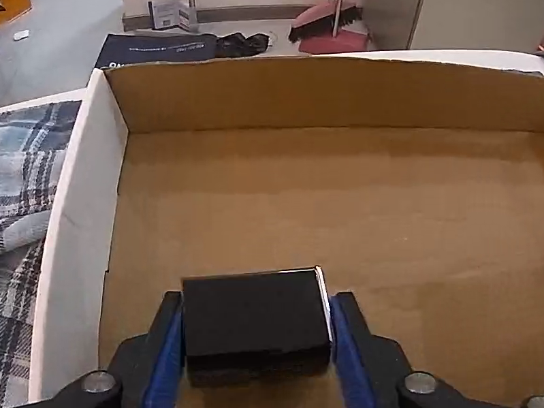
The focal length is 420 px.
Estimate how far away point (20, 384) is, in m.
0.13
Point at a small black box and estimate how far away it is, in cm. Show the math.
Location: (250, 326)
Edges: (252, 274), (260, 376)
Apparent size = √((260 - 252)² + (376 - 274)²) = 102 px
Actual size ≈ 2.8 cm
Depth = focal length × actual size / apparent size = 420 × 2.8 / 102 = 11.5 cm
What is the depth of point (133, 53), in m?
1.40
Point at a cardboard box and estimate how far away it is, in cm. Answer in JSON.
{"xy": [455, 194], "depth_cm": 17.3}
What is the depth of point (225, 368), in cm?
10.4
